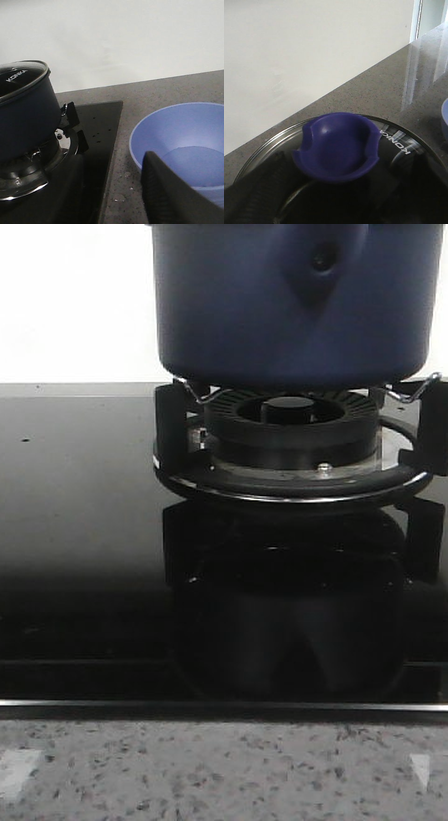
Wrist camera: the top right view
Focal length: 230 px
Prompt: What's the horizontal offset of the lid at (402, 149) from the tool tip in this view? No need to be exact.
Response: Right 4 centimeters.

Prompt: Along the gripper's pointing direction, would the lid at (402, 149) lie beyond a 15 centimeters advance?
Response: No.

